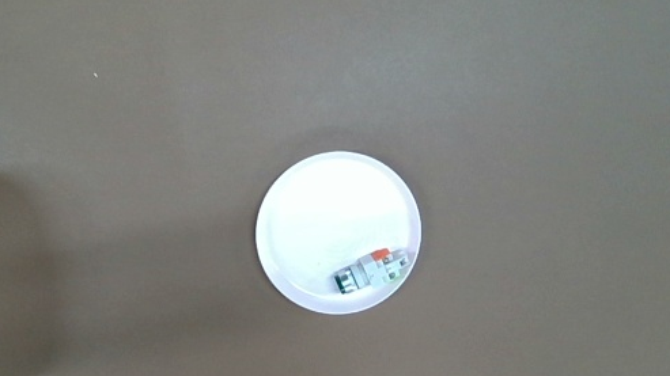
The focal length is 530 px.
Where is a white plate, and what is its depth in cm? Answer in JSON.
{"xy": [339, 207], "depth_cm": 59.7}
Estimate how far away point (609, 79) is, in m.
0.563
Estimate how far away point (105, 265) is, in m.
0.621
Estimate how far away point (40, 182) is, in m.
0.602
